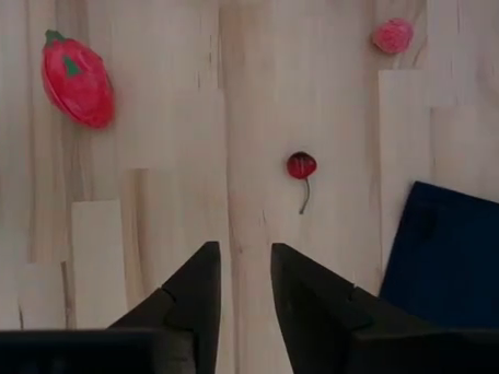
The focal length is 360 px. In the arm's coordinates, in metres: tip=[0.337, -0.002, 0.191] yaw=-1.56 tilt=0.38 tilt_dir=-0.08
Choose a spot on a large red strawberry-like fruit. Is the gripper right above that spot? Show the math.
Large red strawberry-like fruit: at (73, 72)
Where the gripper would land: (218, 229)
Error right in the picture ~ -0.107 m
Error up in the picture ~ 0.116 m
Picture right, in the arm's axes = (cos(yaw), sin(yaw)) = (cos(-1.56), sin(-1.56)) = (0.011, -1.000)
Picture up, in the arm's axes = (-sin(yaw), cos(yaw)) = (1.000, 0.011)
Move = error right * picture right + error up * picture up = -0.107 * (0.011, -1.000) + 0.116 * (1.000, 0.011) = (0.115, 0.108) m
Target = tip + move = (0.337, -0.002) + (0.115, 0.108) = (0.452, 0.106) m
Length of the move = sqrt(0.115**2 + 0.108**2) = 0.158 m
Lined up (within 0.02 m)? 0.158 >= 0.02, so no
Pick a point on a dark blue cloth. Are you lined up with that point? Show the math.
Dark blue cloth: at (463, 236)
Where the gripper would land: (218, 229)
Error right in the picture ~ 0.217 m
Error up in the picture ~ -0.006 m
Picture right, in the arm's axes = (cos(yaw), sin(yaw)) = (cos(-1.56), sin(-1.56)) = (0.011, -1.000)
Picture up, in the arm's axes = (-sin(yaw), cos(yaw)) = (1.000, 0.011)
Move = error right * picture right + error up * picture up = 0.217 * (0.011, -1.000) + (-0.006) * (1.000, 0.011) = (-0.004, -0.217) m
Target = tip + move = (0.337, -0.002) + (-0.004, -0.217) = (0.333, -0.219) m
Length of the move = sqrt((-0.004)**2 + (-0.217)**2) = 0.217 m
Lined up (within 0.02 m)? 0.217 >= 0.02, so no
